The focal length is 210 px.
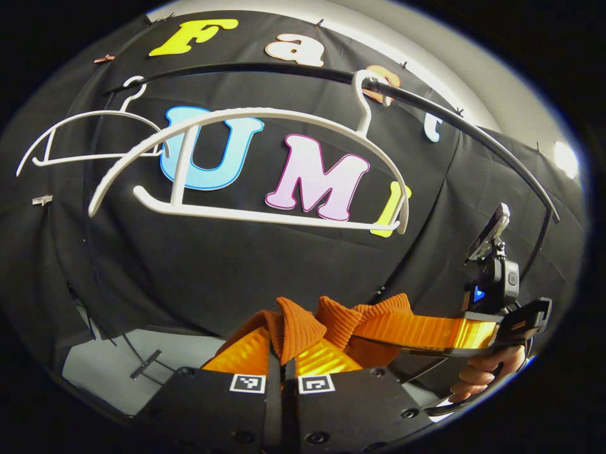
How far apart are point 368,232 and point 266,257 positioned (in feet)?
1.529

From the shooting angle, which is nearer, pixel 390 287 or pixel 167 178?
pixel 167 178

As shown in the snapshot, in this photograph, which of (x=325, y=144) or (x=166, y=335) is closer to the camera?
(x=325, y=144)

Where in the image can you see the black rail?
[278, 68]

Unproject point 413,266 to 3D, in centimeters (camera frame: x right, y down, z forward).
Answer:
(68.7, 26.7, 108.7)

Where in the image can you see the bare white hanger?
(258,215)

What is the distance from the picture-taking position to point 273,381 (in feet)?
0.209

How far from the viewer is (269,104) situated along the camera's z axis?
576 millimetres

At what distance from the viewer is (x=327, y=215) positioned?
0.804m

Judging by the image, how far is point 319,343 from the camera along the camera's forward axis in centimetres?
10.1

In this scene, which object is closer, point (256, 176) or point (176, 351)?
point (256, 176)

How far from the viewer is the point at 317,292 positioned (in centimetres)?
98.3

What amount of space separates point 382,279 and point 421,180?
69.2cm

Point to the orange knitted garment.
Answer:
(346, 318)

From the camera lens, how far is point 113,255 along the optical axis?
1.922 feet

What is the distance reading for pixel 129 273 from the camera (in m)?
0.652

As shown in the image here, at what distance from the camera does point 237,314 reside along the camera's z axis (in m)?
0.894

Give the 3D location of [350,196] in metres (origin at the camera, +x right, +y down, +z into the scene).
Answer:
(0.192, -0.140, 0.794)

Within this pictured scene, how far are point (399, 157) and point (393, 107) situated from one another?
0.819 ft

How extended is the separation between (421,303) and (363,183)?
2.968ft
